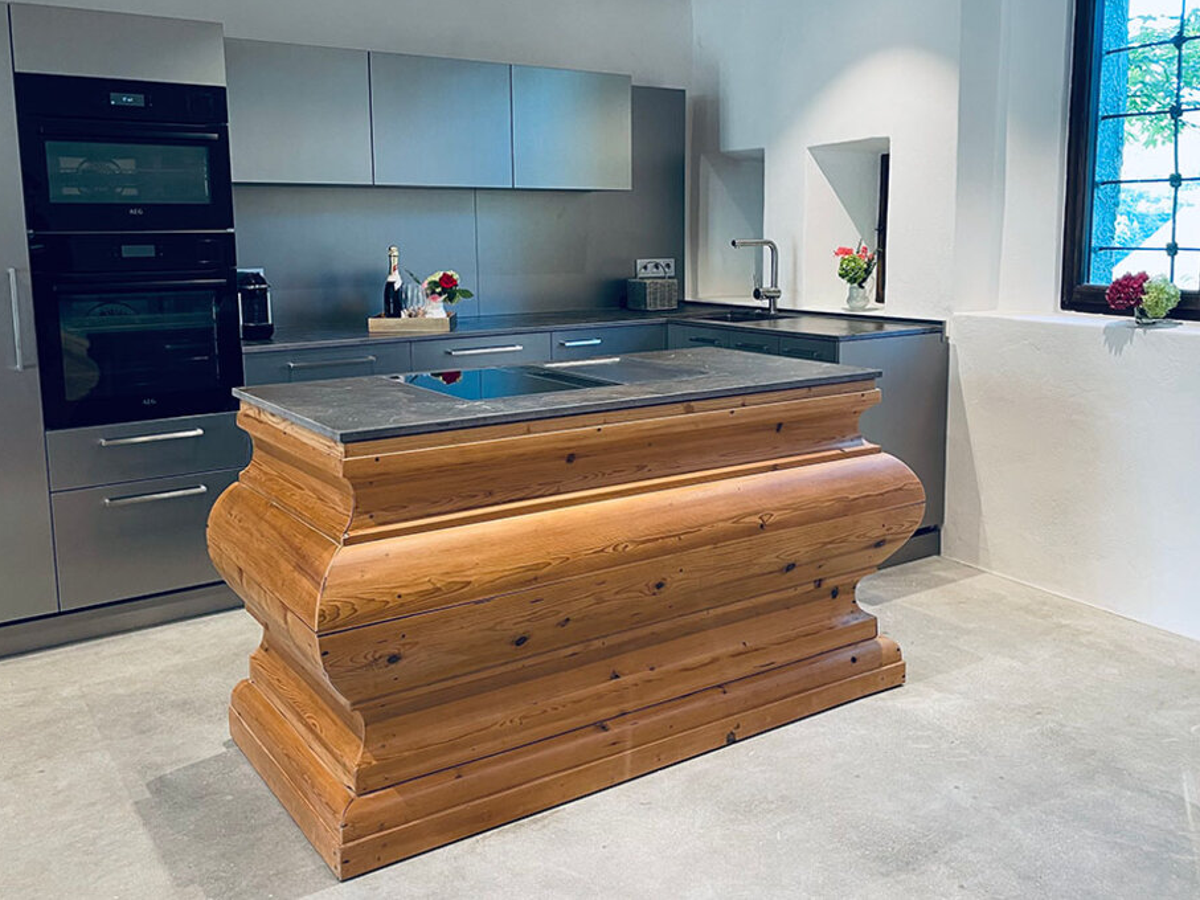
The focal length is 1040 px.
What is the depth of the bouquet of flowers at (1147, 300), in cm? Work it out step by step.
Endpoints: (1104, 297), (1180, 297)
Real span ~ 25.2 cm
Span in the image = 1180 - 1104 = 76 px
Distance from the camera = focal length * real span / span in the image = 1040 * 25.2 / 76 = 344.8 cm
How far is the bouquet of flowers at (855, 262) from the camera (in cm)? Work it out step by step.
Endpoints: (835, 256), (877, 256)
Real span ~ 17.9 cm
Span in the image = 877 - 835 = 42 px
Distance from the camera = focal length * real span / span in the image = 1040 * 17.9 / 42 = 443.2 cm
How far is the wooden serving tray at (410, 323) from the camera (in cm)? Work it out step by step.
Endpoints: (367, 326), (454, 323)
Real span ~ 34.1 cm
Span in the image = sqrt((454 - 367)**2 + (326 - 323)**2) = 87 px
Distance from the camera = focal length * real span / span in the image = 1040 * 34.1 / 87 = 407.6 cm
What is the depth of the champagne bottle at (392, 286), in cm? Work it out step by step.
Endpoints: (394, 245), (393, 318)
Real span ~ 29.4 cm
Span in the image = sqrt((394 - 393)**2 + (318 - 245)**2) = 73 px
Distance from the camera = focal length * real span / span in the image = 1040 * 29.4 / 73 = 418.8 cm
